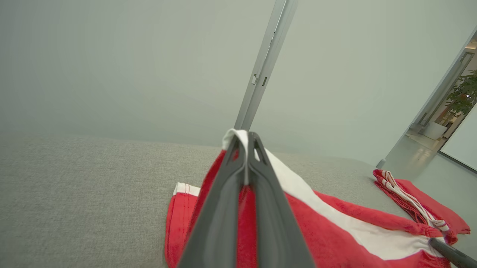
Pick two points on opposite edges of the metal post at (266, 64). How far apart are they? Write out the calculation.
Real size: about 7.3 cm
Opposite edges: (255, 60), (274, 67)
Apparent size = sqrt((274 - 255)^2 + (67 - 60)^2) = 20 px
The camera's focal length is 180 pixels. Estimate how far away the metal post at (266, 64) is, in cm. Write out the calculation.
Distance = focal length * real size / apparent size = 180 * 7.3 / 20 = 65.7 cm
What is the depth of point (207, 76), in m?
0.59
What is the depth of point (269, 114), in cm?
74.3
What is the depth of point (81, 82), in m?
0.50
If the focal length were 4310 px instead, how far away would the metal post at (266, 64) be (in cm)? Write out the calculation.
Distance = focal length * real size / apparent size = 4310 * 7.3 / 20 = 1573.2 cm
